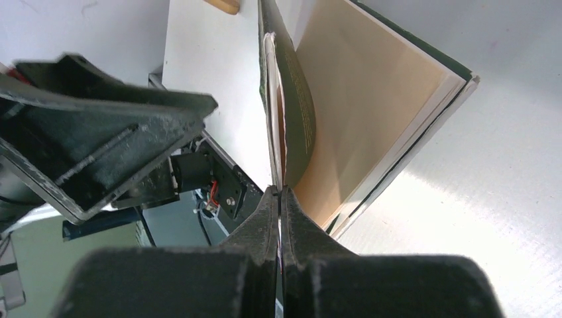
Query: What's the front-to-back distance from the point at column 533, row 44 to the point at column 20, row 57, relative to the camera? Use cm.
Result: ~32.0 cm
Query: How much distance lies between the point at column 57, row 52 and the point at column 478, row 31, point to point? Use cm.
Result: ~65.6 cm
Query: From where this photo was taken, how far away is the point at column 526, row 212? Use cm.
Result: ~19.3 cm
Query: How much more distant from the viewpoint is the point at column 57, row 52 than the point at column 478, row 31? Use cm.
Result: ~32.7 cm
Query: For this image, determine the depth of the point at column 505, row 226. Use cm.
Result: ~20.3 cm
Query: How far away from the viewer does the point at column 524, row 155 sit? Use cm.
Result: ~19.0 cm
